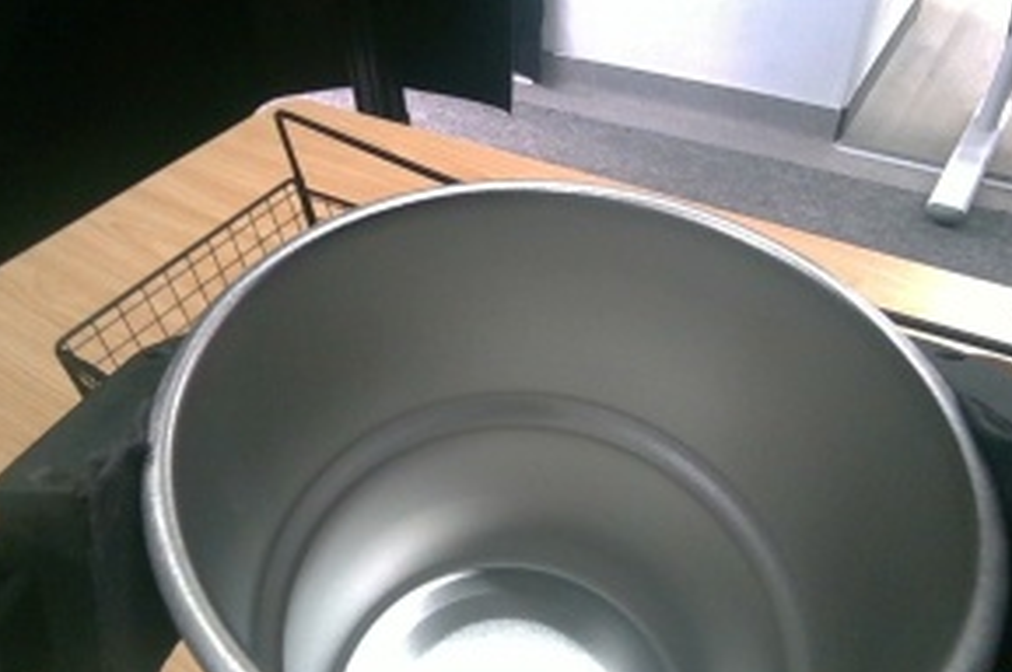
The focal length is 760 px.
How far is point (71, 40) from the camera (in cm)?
115.2
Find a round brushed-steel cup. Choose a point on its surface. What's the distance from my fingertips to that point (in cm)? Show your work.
Where the fingertips would meet: pixel (534, 383), depth ~ 11.2 cm
Round brushed-steel cup: pixel (572, 491), depth ~ 12.3 cm
Forward = object depth - fingertip depth = 12.3 - 11.2 = 1.1 cm
Right of the fingertips ~ 0.7 cm
Down from the fingertips ~ 1.8 cm
Total distance = sqrt(forward**2 + right**2 + down**2) = sqrt(1.1**2 + 0.7**2 + 1.8**2) = 2.2 cm
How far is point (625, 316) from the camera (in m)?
0.111
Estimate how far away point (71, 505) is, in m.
0.063
